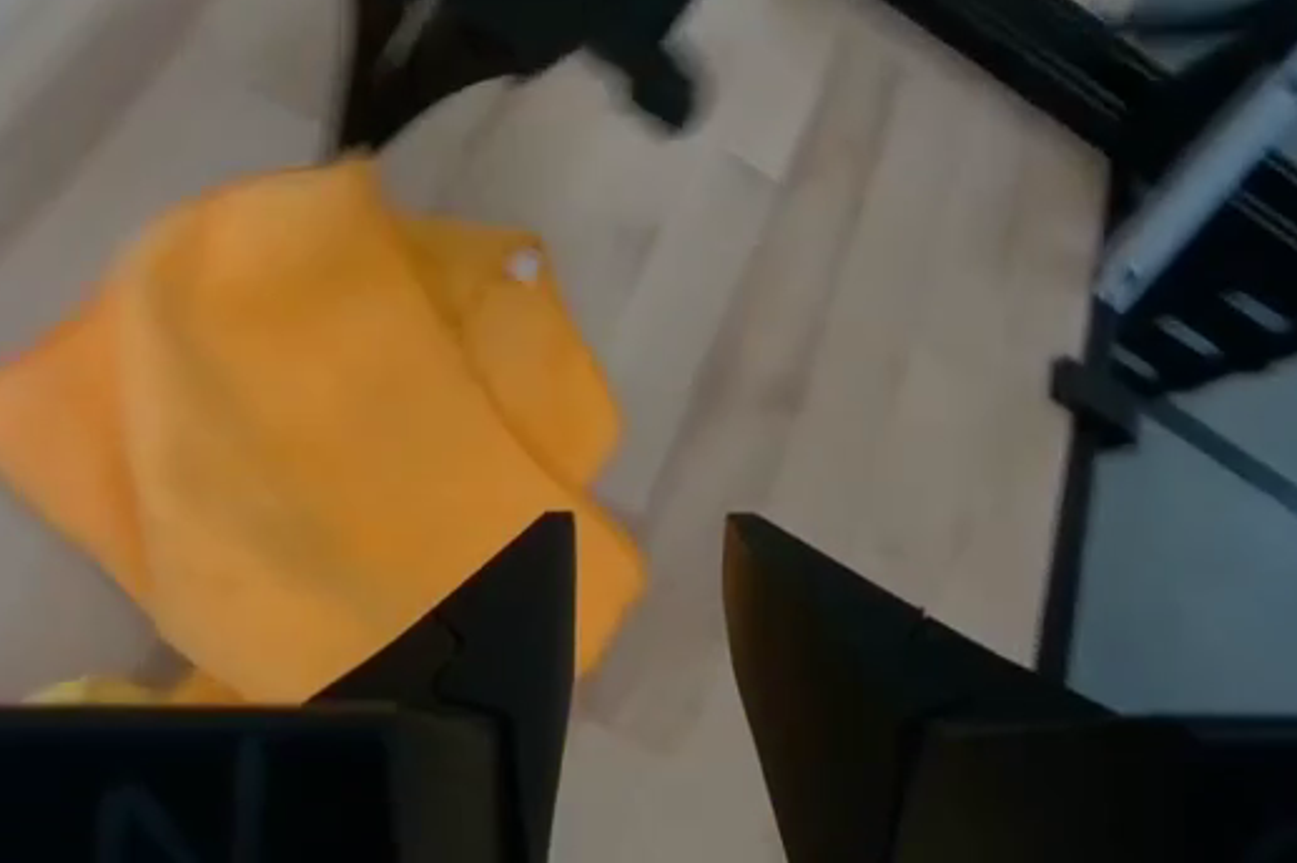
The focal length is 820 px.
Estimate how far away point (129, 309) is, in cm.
27.1
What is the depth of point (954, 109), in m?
0.479
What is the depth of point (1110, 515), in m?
0.422
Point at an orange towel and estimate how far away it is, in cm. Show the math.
Position in the image: (307, 415)
Edge pixels: (165, 637), (547, 274)
Size in the image = √((547 − 165)² + (637 − 274)²) = 527 px
Actual size ≈ 19.5 cm
Distance from the camera = focal length × actual size / size in the image = 820 × 19.5 / 527 = 30.3 cm
